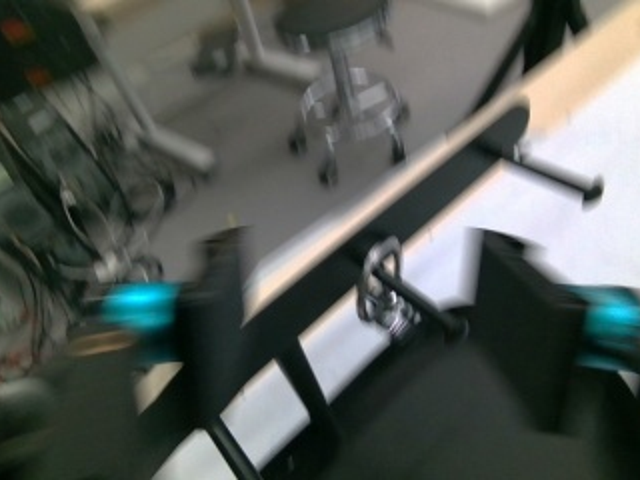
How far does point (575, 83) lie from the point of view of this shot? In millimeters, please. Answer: 489
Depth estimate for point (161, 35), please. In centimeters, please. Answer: 154.6
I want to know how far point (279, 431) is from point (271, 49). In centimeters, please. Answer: 199.0
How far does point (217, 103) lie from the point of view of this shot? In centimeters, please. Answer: 183.0
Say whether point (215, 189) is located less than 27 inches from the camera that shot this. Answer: No.
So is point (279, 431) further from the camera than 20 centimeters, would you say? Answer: Yes.
